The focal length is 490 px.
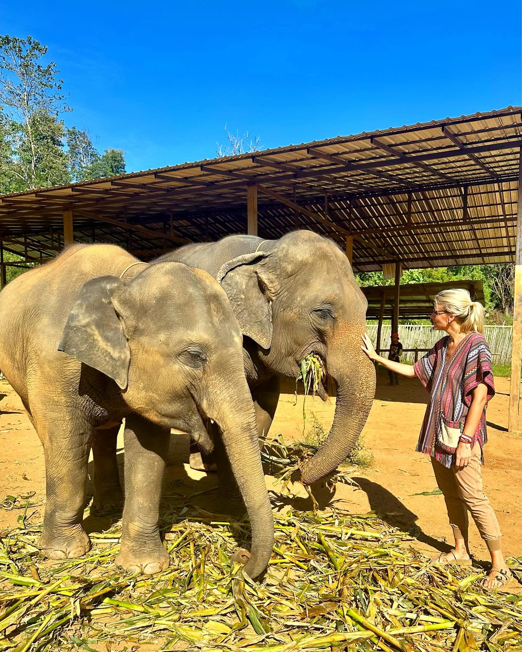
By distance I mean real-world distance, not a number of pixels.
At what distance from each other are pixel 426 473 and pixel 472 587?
2.51m

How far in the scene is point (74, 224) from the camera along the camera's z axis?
14156 millimetres

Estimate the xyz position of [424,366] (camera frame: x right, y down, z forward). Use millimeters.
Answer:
(1166, 291, 3510)

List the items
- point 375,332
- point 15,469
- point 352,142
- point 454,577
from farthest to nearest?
point 375,332 → point 352,142 → point 15,469 → point 454,577

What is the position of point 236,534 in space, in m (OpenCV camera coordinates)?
(-0.17, 1.46, 3.45)

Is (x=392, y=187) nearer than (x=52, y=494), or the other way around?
(x=52, y=494)

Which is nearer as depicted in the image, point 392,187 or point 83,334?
point 83,334

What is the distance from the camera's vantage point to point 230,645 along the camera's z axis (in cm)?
233

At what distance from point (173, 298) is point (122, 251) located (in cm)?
103

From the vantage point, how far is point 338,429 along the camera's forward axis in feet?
11.1

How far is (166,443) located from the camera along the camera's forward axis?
3.04 metres

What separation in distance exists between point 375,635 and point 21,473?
13.7 feet

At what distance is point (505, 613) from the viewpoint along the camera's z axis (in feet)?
8.72

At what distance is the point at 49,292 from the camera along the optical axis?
3.06 metres

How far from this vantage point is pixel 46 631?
7.88 feet

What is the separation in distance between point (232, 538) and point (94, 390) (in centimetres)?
142

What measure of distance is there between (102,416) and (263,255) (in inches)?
66.3

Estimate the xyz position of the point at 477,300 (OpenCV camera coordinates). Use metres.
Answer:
(6.65, -0.78, 15.06)

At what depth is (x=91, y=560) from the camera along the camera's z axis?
3.10m

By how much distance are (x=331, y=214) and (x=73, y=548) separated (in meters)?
9.54

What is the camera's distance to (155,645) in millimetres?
2406

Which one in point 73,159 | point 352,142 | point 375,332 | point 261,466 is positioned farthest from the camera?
point 73,159
